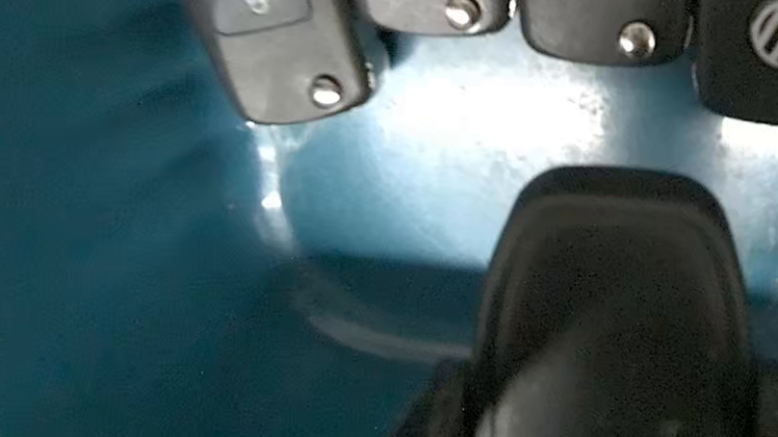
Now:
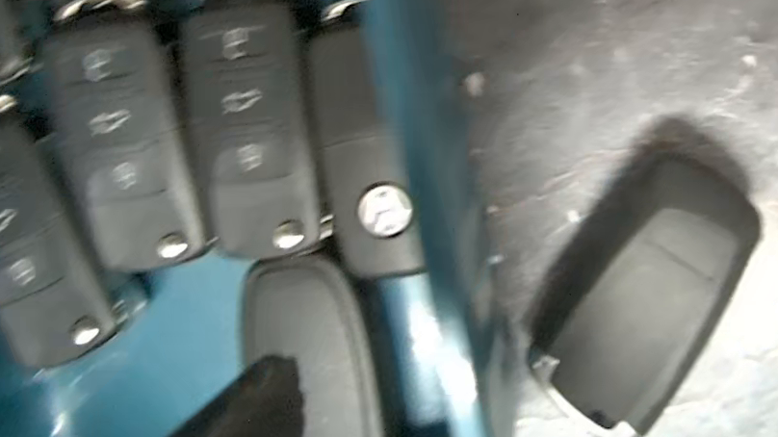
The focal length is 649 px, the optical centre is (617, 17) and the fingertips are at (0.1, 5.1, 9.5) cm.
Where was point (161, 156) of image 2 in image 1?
out of view
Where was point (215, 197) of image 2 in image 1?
out of view
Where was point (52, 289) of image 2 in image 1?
[291, 29]
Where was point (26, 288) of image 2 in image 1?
[258, 20]
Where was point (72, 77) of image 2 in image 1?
out of view
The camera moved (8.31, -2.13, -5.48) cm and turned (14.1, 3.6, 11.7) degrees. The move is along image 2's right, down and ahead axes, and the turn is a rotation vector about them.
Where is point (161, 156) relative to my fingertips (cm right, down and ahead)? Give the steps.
In image 1: out of view, so can't triangulate
Estimated depth ~ 16.4 cm
Right of the camera ~ -11.5 cm
Down from the camera ~ 3.3 cm
Offset = (right, down, depth) - fingertips = (-11.5, 3.3, 16.4) - (0.1, 5.1, 9.5) = (-11.6, -1.8, 6.9) cm
Is that point where the fingertips would close? no
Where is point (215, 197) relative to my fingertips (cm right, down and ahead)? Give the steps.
In image 1: out of view, so can't triangulate
Estimated depth ~ 16.5 cm
Right of the camera ~ -10.2 cm
Down from the camera ~ 4.3 cm
Offset = (right, down, depth) - fingertips = (-10.2, 4.3, 16.5) - (0.1, 5.1, 9.5) = (-10.3, -0.8, 7.0) cm
Is that point where the fingertips would close? no
